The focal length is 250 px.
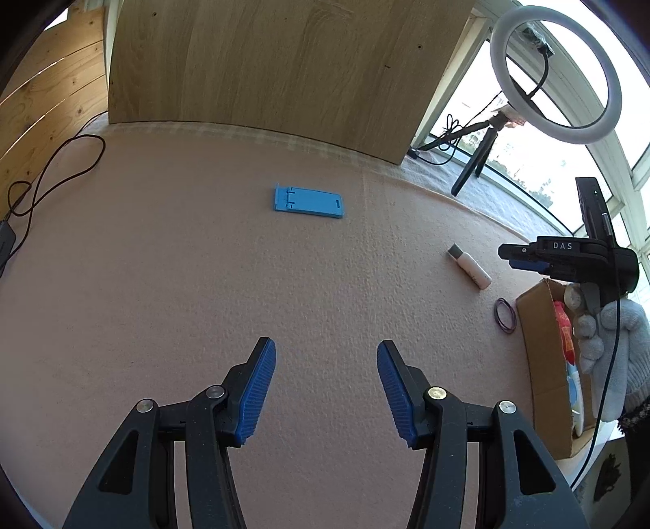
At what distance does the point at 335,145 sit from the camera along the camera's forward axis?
1.171 feet

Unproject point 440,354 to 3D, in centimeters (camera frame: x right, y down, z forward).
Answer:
(11.2, 7.5, 22.0)

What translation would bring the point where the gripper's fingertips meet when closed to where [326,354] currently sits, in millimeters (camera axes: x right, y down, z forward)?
(0, 26, 61)

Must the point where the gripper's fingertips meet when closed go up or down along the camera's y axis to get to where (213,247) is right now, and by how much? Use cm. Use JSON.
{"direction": "up", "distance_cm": 6.2}

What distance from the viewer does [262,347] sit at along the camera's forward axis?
10.4 centimetres

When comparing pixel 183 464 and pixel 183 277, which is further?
pixel 183 277

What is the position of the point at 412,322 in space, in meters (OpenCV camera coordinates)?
(0.083, 0.044, 0.229)

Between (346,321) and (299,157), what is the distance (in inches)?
9.01

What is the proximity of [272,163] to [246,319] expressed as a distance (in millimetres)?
206

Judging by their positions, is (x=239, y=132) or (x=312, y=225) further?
(x=239, y=132)

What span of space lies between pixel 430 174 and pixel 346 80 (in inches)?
8.97

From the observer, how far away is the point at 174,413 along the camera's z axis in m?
0.065

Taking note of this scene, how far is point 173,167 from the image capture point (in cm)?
24.5

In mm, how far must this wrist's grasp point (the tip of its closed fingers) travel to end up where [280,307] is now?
80

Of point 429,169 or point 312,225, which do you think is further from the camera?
point 429,169

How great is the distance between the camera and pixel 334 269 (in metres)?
0.234

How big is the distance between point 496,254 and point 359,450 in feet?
1.169

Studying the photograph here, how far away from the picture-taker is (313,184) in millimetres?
288

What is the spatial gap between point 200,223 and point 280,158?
145 mm

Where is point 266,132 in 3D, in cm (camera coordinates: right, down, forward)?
(-9.2, -22.2, 32.9)

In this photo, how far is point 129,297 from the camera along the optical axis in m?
0.162

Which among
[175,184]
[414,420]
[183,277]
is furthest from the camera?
[175,184]

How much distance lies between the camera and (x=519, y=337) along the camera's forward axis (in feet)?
0.875

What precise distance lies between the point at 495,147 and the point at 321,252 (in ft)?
1.907

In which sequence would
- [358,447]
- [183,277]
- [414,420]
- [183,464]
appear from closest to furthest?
[414,420] < [183,464] < [358,447] < [183,277]

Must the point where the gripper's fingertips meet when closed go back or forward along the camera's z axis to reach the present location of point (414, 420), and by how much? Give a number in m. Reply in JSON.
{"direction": "back", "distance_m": 0.065}

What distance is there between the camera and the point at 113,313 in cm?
15.1
